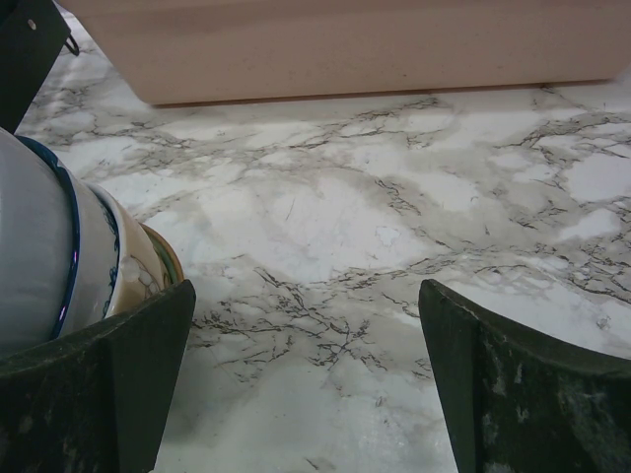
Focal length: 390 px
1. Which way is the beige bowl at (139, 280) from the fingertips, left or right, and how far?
Roughly 6.0 centimeters left for the beige bowl at (139, 280).
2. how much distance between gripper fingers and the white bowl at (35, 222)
Roughly 8.8 centimeters.
